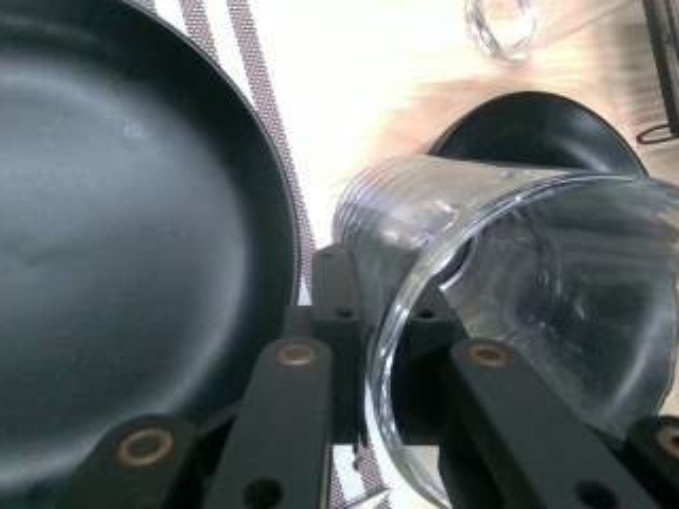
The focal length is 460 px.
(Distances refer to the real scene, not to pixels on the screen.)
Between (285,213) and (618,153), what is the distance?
224 mm

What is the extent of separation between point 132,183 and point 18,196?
42mm

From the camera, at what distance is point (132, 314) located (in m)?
0.186

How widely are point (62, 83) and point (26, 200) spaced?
49 mm

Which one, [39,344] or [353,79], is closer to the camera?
[39,344]

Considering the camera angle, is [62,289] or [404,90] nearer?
[62,289]

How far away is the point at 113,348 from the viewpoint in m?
0.182

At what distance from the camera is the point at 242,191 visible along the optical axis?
20.3 centimetres

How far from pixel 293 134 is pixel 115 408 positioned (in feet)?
0.489

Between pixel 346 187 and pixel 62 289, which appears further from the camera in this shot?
pixel 346 187

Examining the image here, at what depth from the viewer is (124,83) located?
7.32 inches

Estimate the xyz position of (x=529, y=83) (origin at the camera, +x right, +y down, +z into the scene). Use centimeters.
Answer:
(12.6, -11.4, 31.2)

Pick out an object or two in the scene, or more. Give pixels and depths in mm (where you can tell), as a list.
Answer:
- glass (556, 287)
- black plate (49, 213): 176 mm

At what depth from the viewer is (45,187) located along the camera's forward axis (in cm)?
17.6

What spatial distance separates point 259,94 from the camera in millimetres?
226

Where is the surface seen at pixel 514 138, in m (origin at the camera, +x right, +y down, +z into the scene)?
(0.100, -0.067, 0.269)

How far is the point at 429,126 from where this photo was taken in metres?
0.272

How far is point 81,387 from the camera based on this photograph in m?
0.176
